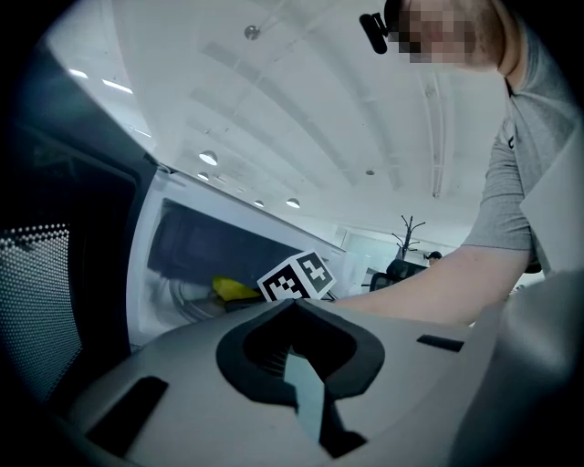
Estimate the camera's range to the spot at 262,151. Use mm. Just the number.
4258
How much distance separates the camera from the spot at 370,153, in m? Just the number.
2.871
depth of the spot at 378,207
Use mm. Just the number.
3954
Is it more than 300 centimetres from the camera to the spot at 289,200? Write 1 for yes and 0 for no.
1
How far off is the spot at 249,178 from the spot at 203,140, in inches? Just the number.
104.8
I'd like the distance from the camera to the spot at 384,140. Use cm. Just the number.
227.3
